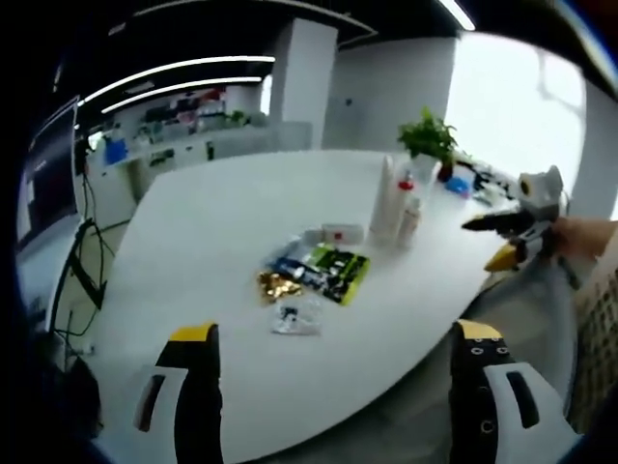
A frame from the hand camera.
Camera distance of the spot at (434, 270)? About 14.7 in.
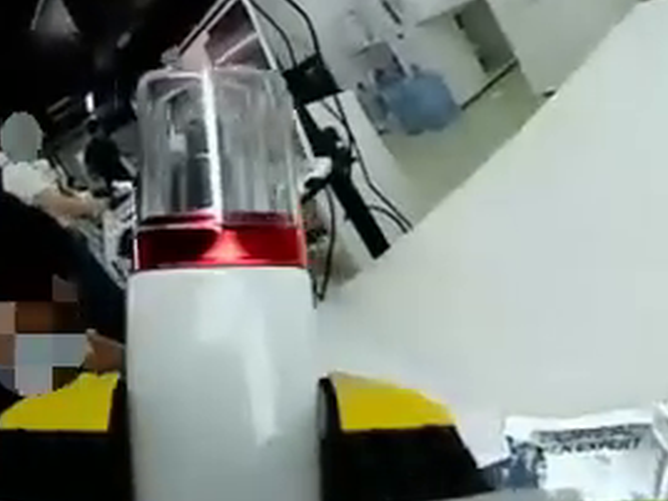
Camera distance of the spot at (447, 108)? About 136.6 in.
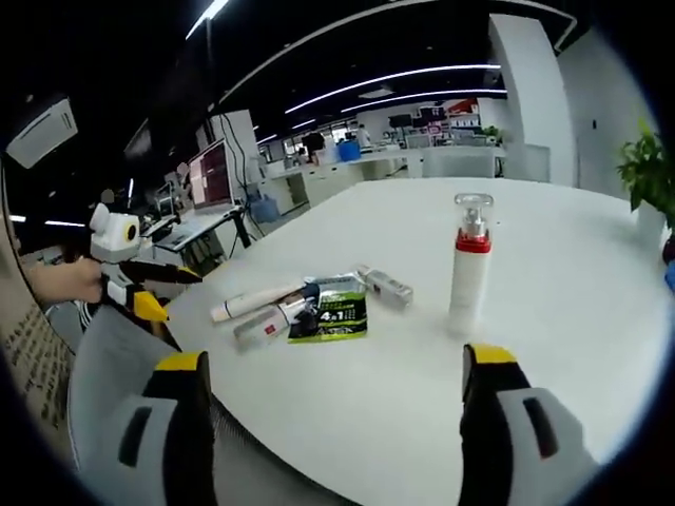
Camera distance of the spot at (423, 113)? About 154.4 in.
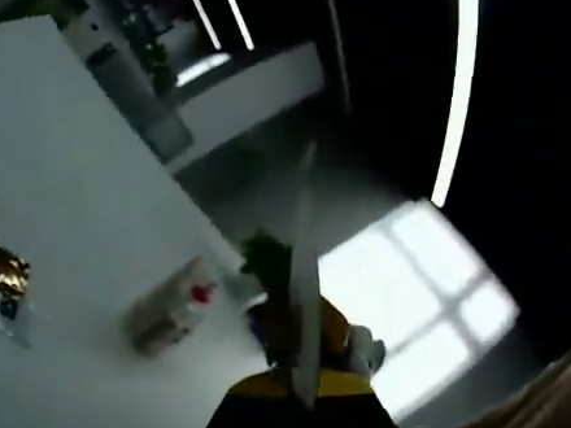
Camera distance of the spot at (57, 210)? About 13.2 in.
